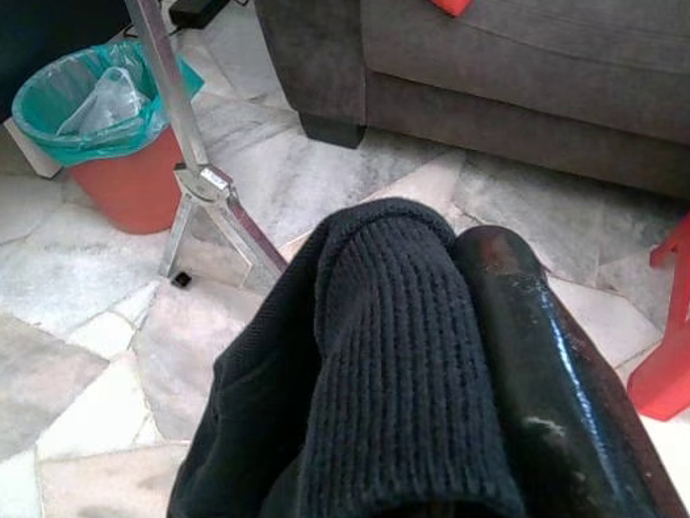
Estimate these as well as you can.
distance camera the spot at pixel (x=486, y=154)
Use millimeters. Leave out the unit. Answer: 1136
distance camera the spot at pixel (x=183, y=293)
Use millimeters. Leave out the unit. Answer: 957
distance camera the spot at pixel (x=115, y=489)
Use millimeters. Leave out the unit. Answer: 760
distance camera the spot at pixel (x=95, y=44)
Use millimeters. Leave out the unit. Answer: 1057
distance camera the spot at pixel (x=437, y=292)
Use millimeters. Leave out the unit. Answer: 64
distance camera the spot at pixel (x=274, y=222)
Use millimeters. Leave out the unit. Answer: 1054
